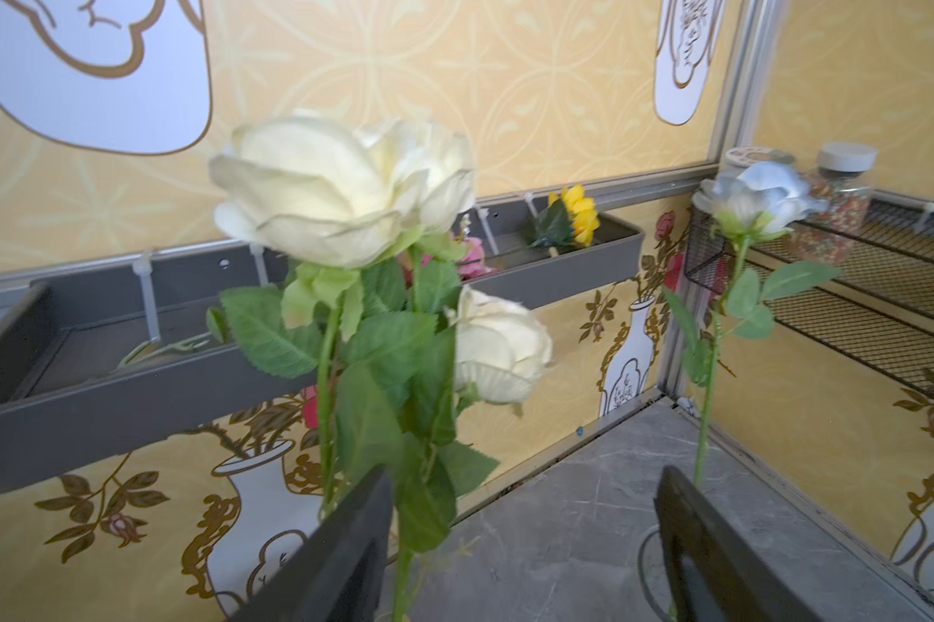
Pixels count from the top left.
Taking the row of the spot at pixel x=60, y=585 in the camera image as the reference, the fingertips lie above it.
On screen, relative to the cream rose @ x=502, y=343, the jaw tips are lower.
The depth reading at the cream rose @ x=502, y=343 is 20 cm.
